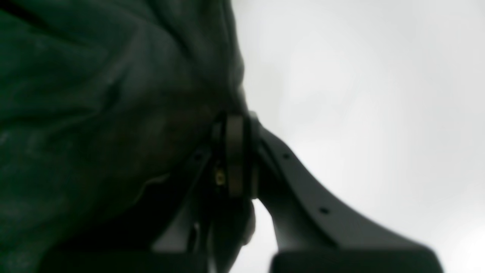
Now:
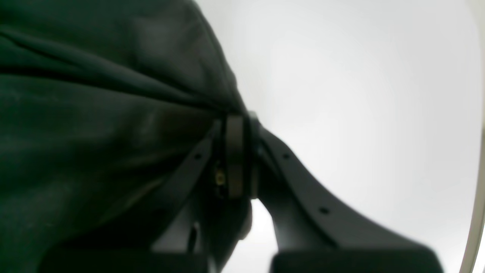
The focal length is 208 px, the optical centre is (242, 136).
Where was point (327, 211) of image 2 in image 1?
on the gripper
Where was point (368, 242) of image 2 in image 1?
on the gripper
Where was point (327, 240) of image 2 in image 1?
on the gripper
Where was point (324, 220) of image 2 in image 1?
on the gripper
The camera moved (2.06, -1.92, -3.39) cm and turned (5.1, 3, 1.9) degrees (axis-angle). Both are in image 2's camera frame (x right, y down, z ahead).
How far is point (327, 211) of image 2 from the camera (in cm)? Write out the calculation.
Match in image 1: it moves with the camera, so can't triangulate
Depth ≈ 5.8 cm
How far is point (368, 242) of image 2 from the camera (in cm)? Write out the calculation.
Match in image 1: it moves with the camera, so can't triangulate
Depth ≈ 4.8 cm
